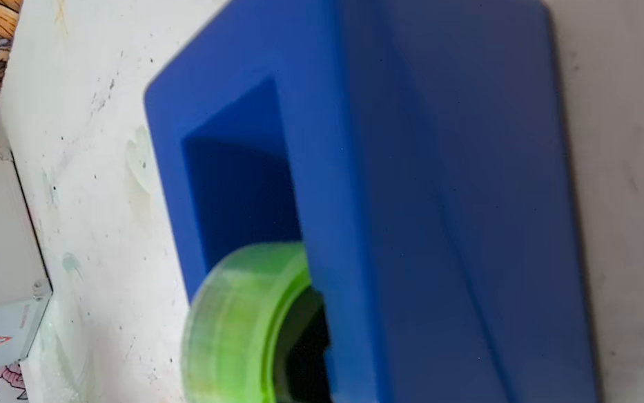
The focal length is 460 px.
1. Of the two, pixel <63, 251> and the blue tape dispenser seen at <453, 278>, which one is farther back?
I think pixel <63, 251>.
